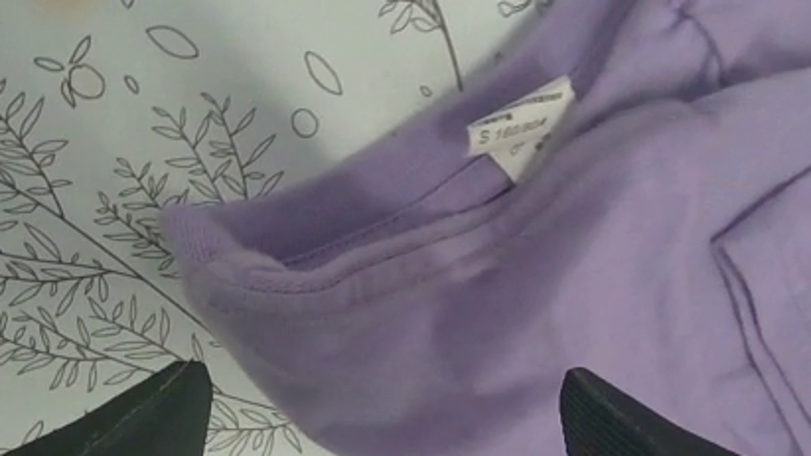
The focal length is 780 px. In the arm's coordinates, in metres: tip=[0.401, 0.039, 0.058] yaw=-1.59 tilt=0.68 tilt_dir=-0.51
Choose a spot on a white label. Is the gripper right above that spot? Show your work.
White label: pixel (516, 131)
Where the gripper would land: (353, 358)
Gap right in the picture ≈ 0.042 m
Gap up in the picture ≈ 0.045 m
Picture right, in the arm's axes = (cos(yaw), sin(yaw)) = (cos(-1.59), sin(-1.59)) = (-0.019, -1.000)
Picture up, in the arm's axes = (-sin(yaw), cos(yaw)) = (1.000, -0.019)
Move = gap right × picture right + gap up × picture up = 0.042 × (-0.019, -1.000) + 0.045 × (1.000, -0.019) = (0.044, -0.043) m
Goal = tip + move = (0.401, 0.039) + (0.044, -0.043) = (0.445, -0.004) m
Distance to move = √(0.044² + (-0.043)²) = 0.062 m
Lined up (within 0.02 m)? 0.062 ≥ 0.02, so no
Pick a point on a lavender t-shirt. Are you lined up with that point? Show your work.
Lavender t-shirt: pixel (766, 226)
Where the gripper would land: (353, 358)
Gap right in the picture ≈ 0.122 m
Gap up in the picture ≈ 0.017 m
Picture right, in the arm's axes = (cos(yaw), sin(yaw)) = (cos(-1.59), sin(-1.59)) = (-0.019, -1.000)
Picture up, in the arm's axes = (-sin(yaw), cos(yaw)) = (1.000, -0.019)
Move = gap right × picture right + gap up × picture up = 0.122 × (-0.019, -1.000) + 0.017 × (1.000, -0.019) = (0.015, -0.122) m
Goal = tip + move = (0.401, 0.039) + (0.015, -0.122) = (0.416, -0.083) m
Distance to move = √(0.015² + (-0.122)²) = 0.123 m
Lined up (within 0.02 m)? 0.123 ≥ 0.02, so no
